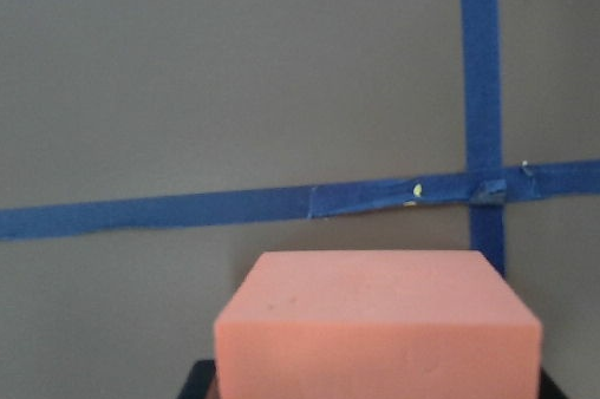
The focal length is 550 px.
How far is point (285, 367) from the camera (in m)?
0.104
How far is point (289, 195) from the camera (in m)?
0.161
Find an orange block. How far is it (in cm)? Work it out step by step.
Pixel: (358, 355)
Edge pixels: (216, 356), (539, 356)
Size in the image = 539 - 216 = 323 px
Real size ≈ 6.1 cm
Depth = focal length · real size / size in the image = 550 · 6.1 / 323 = 10.4 cm
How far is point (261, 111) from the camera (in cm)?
15.9
